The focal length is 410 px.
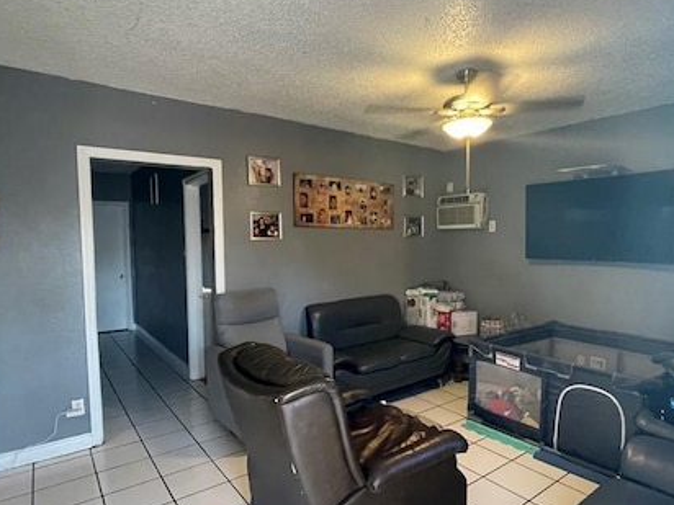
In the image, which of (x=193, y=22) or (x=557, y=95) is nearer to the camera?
(x=193, y=22)

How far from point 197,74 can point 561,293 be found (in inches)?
139

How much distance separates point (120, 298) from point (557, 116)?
6.68 m

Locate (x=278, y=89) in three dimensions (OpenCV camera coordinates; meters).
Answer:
(-0.39, -1.17, 3.07)

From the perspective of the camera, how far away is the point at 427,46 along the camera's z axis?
2.29 meters

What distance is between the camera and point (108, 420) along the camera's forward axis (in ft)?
11.4

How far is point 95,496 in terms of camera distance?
2.47 metres

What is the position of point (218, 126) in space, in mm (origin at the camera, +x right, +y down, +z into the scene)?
(-947, -1031, 3554)

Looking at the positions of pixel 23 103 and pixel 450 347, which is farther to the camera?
pixel 450 347

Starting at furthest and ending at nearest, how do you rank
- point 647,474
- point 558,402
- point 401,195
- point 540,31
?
1. point 401,195
2. point 558,402
3. point 540,31
4. point 647,474

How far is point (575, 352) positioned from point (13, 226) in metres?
4.33

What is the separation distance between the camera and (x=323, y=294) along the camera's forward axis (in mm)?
4169

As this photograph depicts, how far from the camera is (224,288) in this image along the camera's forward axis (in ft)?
11.9

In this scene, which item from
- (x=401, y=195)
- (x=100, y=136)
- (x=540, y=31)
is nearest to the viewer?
(x=540, y=31)

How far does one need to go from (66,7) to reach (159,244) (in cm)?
376

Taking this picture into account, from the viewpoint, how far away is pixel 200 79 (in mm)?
2938

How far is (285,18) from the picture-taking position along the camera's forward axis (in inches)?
81.8

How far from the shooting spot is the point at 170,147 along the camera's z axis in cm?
337

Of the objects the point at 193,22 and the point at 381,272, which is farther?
the point at 381,272

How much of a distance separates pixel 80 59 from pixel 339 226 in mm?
2381

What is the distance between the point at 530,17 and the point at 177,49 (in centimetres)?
191

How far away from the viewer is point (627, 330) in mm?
3244

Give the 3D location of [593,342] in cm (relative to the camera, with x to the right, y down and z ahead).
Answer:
(222, 78, 334)
